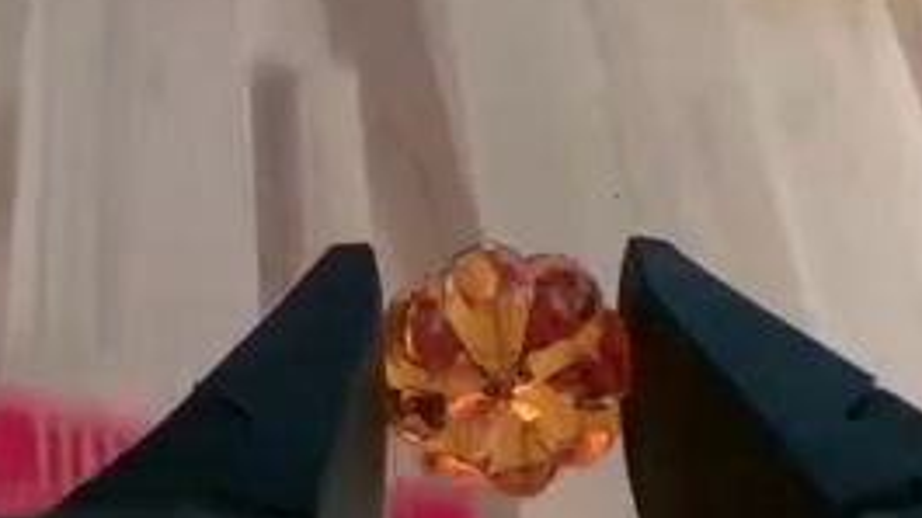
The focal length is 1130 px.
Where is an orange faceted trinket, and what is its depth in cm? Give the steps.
Pixel: (502, 366)
Edge pixels: (504, 245), (504, 491)
Size in the image = 491 − 245 = 246 px
Physical size ≈ 2.2 cm
Distance = focal length × physical size / size in the image = 1130 × 2.2 / 246 = 10.1 cm
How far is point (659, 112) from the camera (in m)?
0.49
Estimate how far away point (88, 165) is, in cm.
42.1
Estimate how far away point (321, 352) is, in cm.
8.0
